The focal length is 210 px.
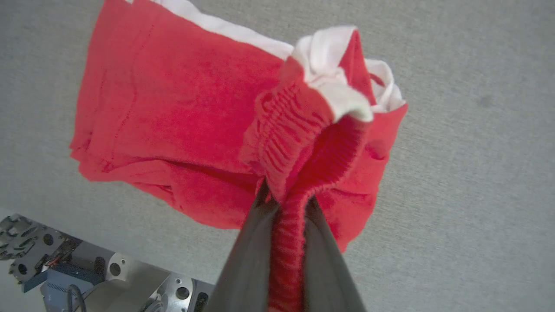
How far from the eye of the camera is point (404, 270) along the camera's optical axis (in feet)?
0.57

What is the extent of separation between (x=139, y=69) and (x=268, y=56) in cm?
8.7

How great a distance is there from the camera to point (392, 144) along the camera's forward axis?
5.74 inches

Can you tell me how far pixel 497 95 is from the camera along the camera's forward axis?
15.6cm

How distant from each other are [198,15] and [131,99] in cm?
7.5

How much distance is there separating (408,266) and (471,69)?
0.528 ft

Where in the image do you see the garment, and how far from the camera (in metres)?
[182,99], 0.147 metres

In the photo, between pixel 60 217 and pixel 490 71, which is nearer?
pixel 490 71

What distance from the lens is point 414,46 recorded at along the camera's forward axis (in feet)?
0.49

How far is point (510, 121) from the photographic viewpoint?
0.16 m

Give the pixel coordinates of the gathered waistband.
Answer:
(282, 125)

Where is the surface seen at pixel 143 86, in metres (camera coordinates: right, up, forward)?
(-0.092, 0.047, 0.145)

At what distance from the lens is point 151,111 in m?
0.15

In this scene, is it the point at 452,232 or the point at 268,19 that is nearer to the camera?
the point at 268,19

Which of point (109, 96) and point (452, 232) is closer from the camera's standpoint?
point (109, 96)

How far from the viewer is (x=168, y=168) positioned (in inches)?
5.85

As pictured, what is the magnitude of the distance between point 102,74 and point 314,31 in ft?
0.50

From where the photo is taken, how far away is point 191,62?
0.14m

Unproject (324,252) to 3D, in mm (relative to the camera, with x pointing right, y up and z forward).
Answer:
(13, -29, 62)
